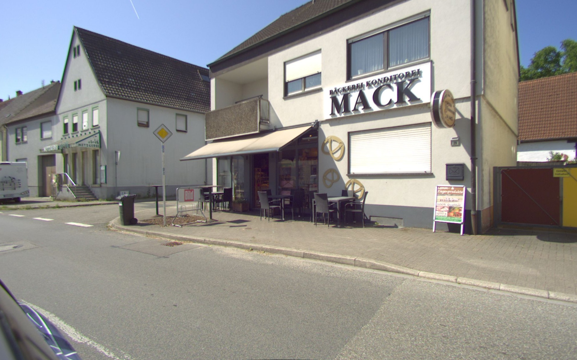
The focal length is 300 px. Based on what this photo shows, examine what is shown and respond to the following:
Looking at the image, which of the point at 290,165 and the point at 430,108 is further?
the point at 290,165

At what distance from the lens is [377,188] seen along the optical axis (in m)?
8.56

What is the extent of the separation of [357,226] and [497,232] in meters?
3.29

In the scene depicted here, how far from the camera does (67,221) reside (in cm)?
1152

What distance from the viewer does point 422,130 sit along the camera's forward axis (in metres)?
7.81

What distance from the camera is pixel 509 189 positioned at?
24.7 feet

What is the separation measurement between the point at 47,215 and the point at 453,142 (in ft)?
54.2

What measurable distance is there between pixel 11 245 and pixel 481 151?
1147cm

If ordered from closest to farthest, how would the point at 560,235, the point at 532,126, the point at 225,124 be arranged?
the point at 560,235, the point at 225,124, the point at 532,126

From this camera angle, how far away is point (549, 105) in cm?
2347

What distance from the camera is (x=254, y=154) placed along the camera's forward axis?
30.4ft

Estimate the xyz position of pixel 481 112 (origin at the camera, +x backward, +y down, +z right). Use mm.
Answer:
(-6868, -1486, 4532)

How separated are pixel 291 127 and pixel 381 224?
14.8ft

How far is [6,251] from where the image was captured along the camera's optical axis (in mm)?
6821

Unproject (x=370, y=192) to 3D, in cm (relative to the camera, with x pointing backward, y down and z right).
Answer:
(-873, 38, 250)

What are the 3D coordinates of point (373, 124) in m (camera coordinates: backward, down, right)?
(-8.65, -1.54, 2.58)

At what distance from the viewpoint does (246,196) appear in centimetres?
1241

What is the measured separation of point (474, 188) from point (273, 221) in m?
5.59

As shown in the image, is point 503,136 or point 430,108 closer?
point 430,108

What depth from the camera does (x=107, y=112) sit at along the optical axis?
788 inches

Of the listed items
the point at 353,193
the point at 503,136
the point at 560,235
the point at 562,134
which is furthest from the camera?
the point at 562,134

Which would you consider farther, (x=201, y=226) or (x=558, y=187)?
(x=201, y=226)

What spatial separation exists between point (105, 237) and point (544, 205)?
11.3 m
